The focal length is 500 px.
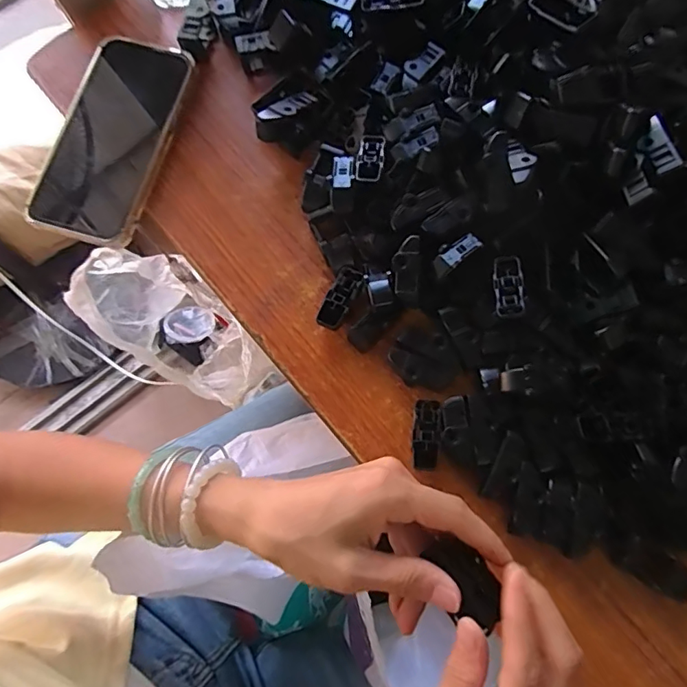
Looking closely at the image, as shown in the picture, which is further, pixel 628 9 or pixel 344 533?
pixel 628 9

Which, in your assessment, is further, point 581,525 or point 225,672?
point 225,672

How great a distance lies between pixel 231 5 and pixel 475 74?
8.15 inches

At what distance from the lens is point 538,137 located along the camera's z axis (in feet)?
1.12

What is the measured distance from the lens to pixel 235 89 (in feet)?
1.44

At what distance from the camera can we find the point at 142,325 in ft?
2.93

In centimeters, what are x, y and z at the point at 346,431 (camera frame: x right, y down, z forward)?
(0.3, 6.1, 34.1)

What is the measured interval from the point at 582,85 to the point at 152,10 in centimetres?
37.8

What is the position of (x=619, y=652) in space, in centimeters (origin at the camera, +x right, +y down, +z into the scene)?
(17.1, 19.1, 28.4)

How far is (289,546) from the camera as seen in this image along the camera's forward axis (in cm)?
23.9

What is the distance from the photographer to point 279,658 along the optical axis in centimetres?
44.3

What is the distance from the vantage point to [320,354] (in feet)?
1.18

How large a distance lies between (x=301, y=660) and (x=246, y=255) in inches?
13.97

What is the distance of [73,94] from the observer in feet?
1.43

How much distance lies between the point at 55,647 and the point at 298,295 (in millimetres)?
277

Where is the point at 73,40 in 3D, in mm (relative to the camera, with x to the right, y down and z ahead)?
(-219, -246, 453)

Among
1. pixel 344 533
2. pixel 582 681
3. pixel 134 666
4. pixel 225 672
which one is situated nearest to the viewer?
pixel 344 533

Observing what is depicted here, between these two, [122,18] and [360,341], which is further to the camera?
[122,18]

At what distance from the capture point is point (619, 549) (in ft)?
0.95

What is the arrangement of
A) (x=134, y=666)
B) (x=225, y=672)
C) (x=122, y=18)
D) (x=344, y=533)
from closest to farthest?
1. (x=344, y=533)
2. (x=134, y=666)
3. (x=225, y=672)
4. (x=122, y=18)

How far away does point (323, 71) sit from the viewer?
409mm

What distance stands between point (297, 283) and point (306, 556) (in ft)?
0.68

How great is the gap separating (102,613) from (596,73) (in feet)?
1.68
